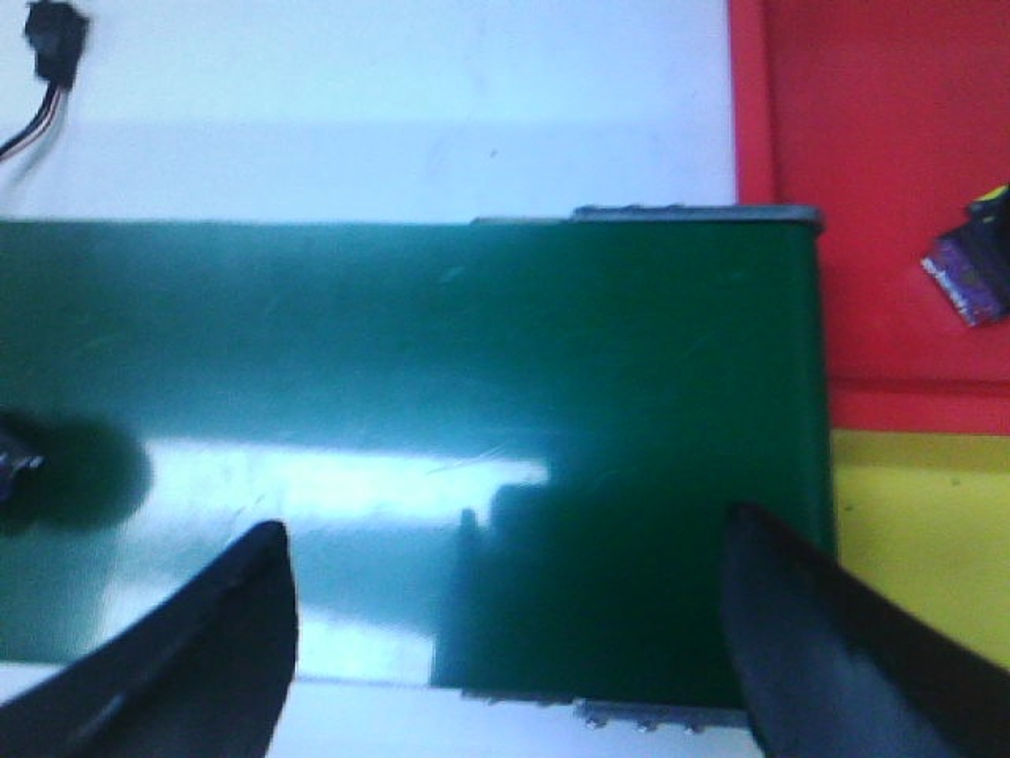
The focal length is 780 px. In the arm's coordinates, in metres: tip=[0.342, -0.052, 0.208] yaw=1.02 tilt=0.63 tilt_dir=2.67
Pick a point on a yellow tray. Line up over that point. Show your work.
Yellow tray: pixel (923, 539)
Spot straight below the gripper: (544, 573)
Error right in the image ≈ 0.137 m
Error up in the image ≈ 0.010 m
Image right, in the arm's axes = (cos(yaw), sin(yaw)) = (cos(1.02), sin(1.02)) = (0.523, 0.852)
Image up, in the arm's axes = (-sin(yaw), cos(yaw)) = (-0.852, 0.523)
Move = error right × image right + error up × image up = 0.137 × (0.523, 0.852) + 0.010 × (-0.852, 0.523) = (0.063, 0.122) m
New position = tip + move = (0.342, -0.052) + (0.063, 0.122) = (0.405, 0.070) m
Distance to move = √(0.063² + 0.122²) = 0.137 m
Already lined up (within 0.02 m)? 0.137 ≥ 0.02, so no
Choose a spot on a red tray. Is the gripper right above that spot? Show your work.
Red tray: pixel (884, 190)
Spot straight below the gripper: (544, 573)
Error right in the image ≈ 0.141 m
Error up in the image ≈ 0.147 m
Image right, in the arm's axes = (cos(yaw), sin(yaw)) = (cos(1.02), sin(1.02)) = (0.523, 0.852)
Image up, in the arm's axes = (-sin(yaw), cos(yaw)) = (-0.852, 0.523)
Move = error right × image right + error up × image up = 0.141 × (0.523, 0.852) + 0.147 × (-0.852, 0.523) = (-0.052, 0.197) m
New position = tip + move = (0.342, -0.052) + (-0.052, 0.197) = (0.290, 0.145) m
Distance to move = √((-0.052)² + 0.197²) = 0.204 m
Lined up (within 0.02 m)? 0.204 ≥ 0.02, so no
